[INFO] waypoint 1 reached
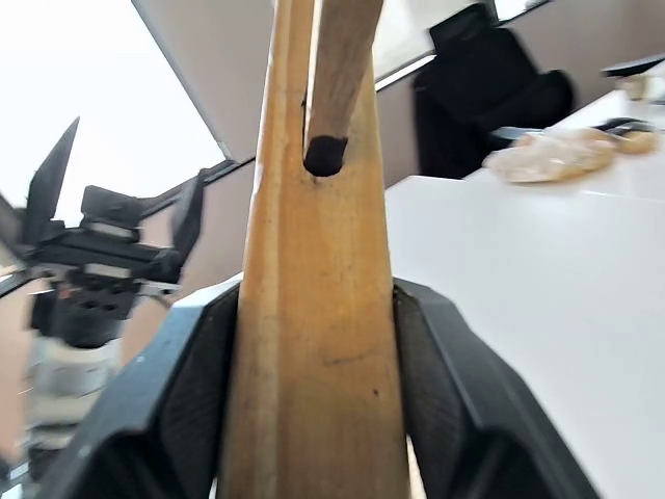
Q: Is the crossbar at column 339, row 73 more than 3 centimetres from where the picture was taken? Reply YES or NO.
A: YES
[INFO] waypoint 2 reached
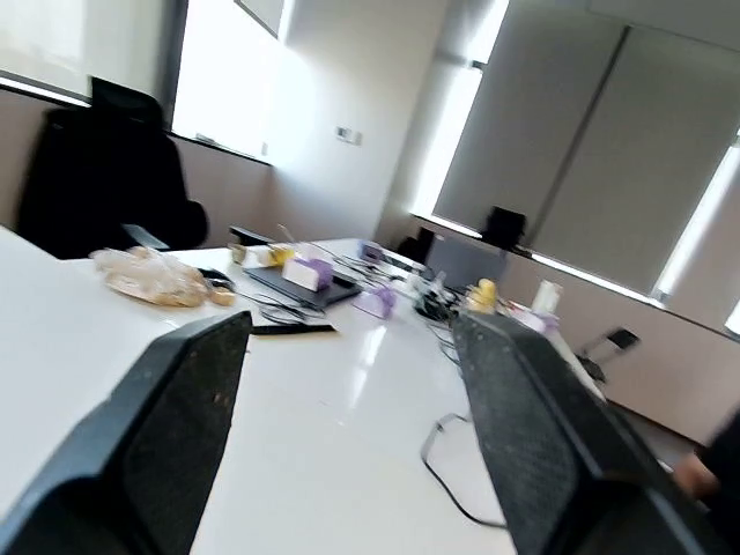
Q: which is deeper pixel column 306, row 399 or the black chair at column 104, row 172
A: black chair at column 104, row 172
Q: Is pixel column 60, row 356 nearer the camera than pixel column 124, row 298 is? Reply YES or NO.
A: YES
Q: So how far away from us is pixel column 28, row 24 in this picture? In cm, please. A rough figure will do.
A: 115
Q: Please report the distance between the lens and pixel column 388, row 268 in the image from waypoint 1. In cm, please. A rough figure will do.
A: 9
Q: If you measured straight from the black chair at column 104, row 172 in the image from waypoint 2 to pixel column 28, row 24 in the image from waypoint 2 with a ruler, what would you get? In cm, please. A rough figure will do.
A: 55
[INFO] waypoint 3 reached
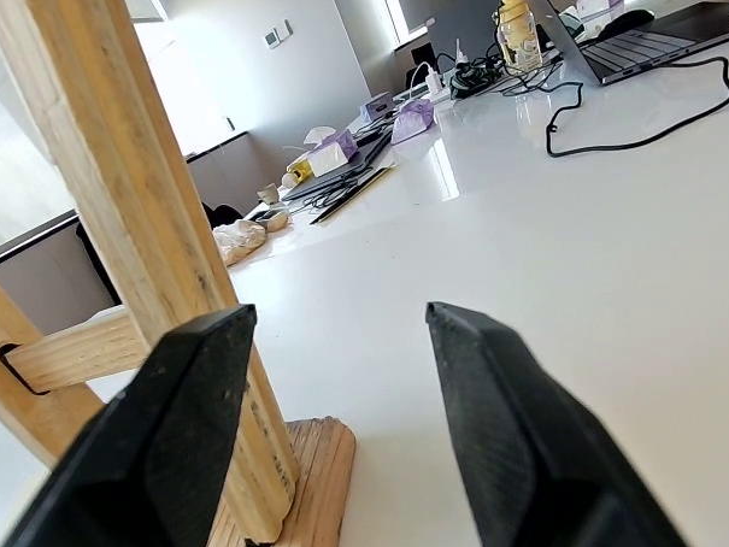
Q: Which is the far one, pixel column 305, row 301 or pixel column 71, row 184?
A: pixel column 305, row 301
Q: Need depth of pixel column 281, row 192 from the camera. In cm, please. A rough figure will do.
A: 97
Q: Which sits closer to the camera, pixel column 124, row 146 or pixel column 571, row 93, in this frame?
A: pixel column 124, row 146
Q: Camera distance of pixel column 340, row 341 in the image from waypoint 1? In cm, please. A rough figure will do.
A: 8
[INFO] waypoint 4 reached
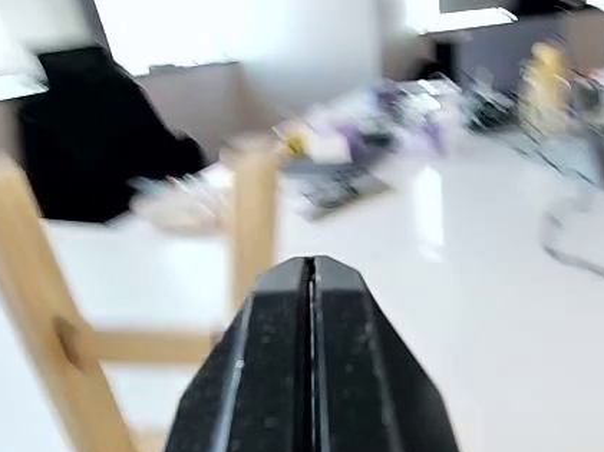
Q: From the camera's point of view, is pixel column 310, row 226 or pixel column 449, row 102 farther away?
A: pixel column 449, row 102
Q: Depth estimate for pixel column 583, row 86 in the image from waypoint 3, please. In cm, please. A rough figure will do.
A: 62
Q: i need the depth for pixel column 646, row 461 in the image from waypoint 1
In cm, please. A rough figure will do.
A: 21
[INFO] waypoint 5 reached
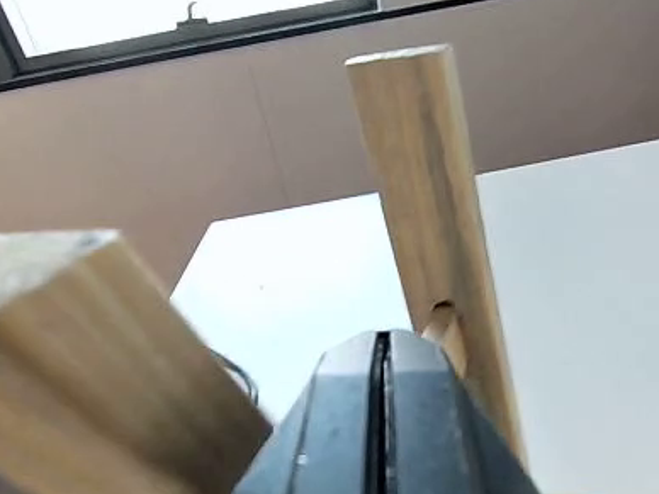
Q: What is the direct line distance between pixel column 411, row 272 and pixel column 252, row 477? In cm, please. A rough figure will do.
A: 8
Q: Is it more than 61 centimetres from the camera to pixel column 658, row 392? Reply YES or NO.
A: NO
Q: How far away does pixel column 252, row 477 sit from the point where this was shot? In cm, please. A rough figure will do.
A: 6
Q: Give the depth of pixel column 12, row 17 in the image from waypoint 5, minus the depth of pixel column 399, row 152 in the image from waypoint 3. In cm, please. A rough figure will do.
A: 62
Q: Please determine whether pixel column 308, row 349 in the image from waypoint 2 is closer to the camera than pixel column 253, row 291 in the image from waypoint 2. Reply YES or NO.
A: YES
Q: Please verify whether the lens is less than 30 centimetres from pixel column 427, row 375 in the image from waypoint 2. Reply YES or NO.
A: NO
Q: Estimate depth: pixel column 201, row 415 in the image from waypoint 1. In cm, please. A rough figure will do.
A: 6
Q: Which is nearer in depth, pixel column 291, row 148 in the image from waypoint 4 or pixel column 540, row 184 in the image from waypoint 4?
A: pixel column 540, row 184 in the image from waypoint 4
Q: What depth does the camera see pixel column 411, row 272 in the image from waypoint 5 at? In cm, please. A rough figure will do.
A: 14
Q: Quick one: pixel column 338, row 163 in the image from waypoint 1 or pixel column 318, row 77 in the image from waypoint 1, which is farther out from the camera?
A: pixel column 338, row 163 in the image from waypoint 1
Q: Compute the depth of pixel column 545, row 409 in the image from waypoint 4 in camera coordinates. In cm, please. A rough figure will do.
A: 33
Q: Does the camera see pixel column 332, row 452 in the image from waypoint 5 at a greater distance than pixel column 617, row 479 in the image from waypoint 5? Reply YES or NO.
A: NO
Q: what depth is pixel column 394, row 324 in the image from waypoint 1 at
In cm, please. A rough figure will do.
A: 8
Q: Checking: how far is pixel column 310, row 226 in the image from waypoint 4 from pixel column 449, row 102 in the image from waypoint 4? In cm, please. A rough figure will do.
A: 74
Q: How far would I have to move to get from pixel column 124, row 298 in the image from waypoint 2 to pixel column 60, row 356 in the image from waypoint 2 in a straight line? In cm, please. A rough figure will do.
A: 19
